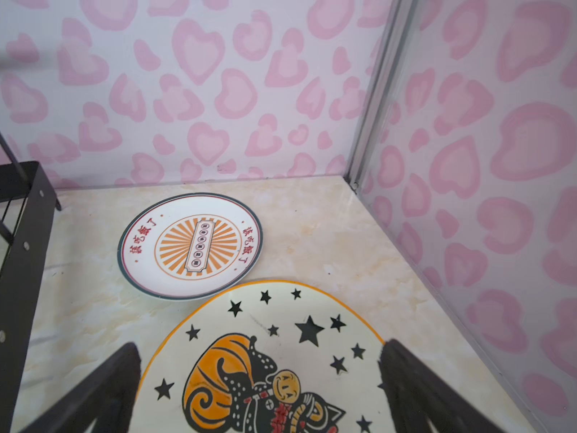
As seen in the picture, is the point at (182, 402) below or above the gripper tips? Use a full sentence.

The point at (182, 402) appears below the gripper tips in the picture.

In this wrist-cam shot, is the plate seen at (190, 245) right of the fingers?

no

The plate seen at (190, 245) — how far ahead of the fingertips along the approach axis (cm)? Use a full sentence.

To be level with the plate seen at (190, 245), the gripper must still advance 20.6 cm.

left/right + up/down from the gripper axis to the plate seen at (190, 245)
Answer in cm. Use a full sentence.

The in-plane displacement from the gripper axis to the plate seen at (190, 245) amounts to 8.6 cm left and 8.5 cm down.

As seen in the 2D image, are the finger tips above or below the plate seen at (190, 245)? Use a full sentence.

In the 2D image, the finger tips are below the plate seen at (190, 245).

